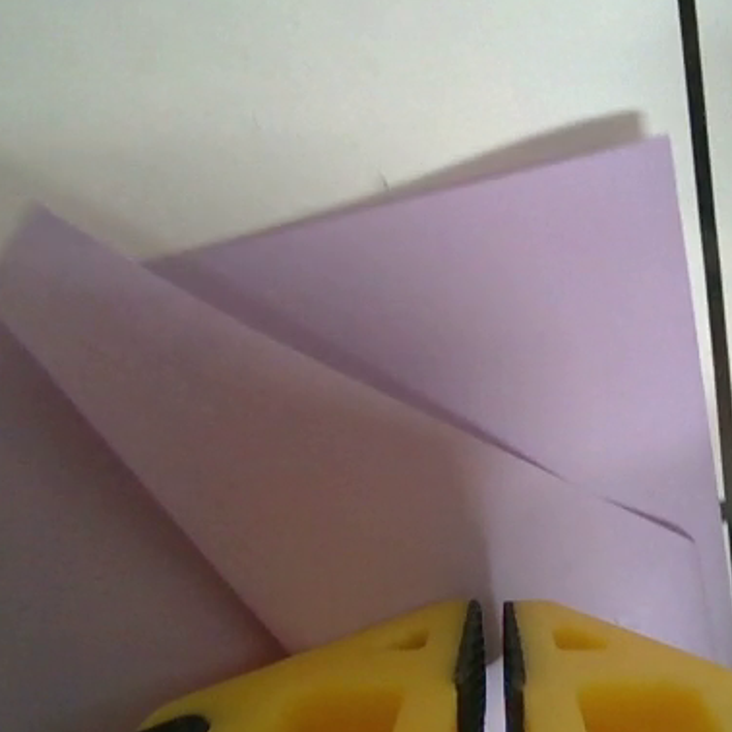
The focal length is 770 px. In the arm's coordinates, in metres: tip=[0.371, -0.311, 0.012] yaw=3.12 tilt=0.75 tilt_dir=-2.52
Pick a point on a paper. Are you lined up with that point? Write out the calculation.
Paper: at (419, 399)
Going straight down, the gripper lands at: (476, 626)
Offset right in the image ≈ -0.009 m
Offset up in the image ≈ 0.029 m
Image right, in the arm's axes = (cos(yaw), sin(yaw)) = (cos(3.12), sin(3.12)) = (-1.000, 0.022)
Image up, in the arm's axes = (-sin(yaw), cos(yaw)) = (-0.022, -1.000)
Move = offset right * image right + offset up * image up = -0.009 * (-1.000, 0.022) + 0.029 * (-0.022, -1.000) = (0.008, -0.029) m
Target = tip + move = (0.371, -0.311) + (0.008, -0.029) = (0.379, -0.340) m
Distance to move = sqrt(0.008^2 + (-0.029)^2) = 0.030 m
Lined up (within 0.02 m)? 0.030 >= 0.02, so no
